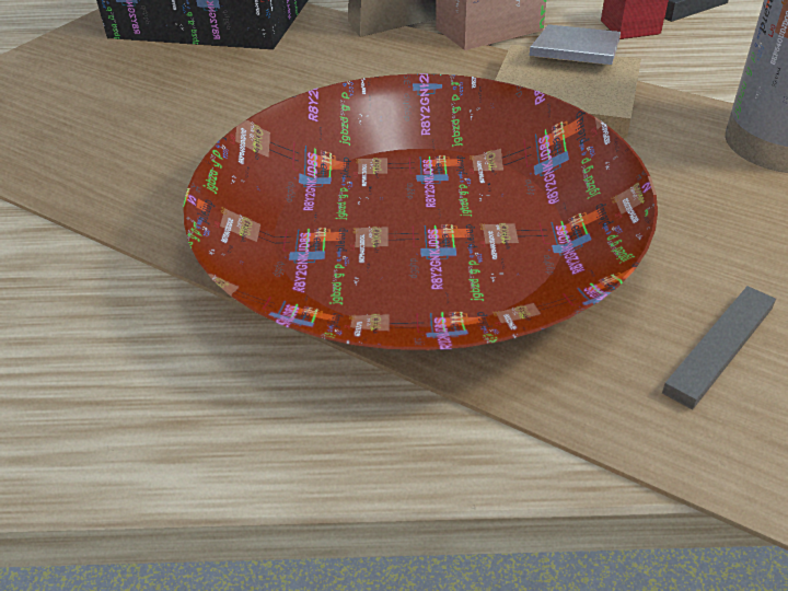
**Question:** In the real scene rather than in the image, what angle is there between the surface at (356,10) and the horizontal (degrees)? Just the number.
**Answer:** 89

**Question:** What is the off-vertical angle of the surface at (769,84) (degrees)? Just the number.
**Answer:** 0

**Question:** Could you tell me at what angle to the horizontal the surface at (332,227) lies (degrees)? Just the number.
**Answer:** 0

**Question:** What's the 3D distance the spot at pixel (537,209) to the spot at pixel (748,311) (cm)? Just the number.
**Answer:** 10.8

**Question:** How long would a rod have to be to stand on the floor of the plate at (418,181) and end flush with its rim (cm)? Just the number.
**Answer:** 2.5

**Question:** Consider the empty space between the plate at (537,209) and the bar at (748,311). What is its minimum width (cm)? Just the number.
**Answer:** 3.9

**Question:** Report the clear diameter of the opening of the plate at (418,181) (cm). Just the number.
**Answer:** 21.0

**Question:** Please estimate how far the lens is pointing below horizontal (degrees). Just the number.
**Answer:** 42

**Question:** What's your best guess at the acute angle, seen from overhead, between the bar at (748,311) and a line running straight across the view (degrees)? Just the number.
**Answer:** 48

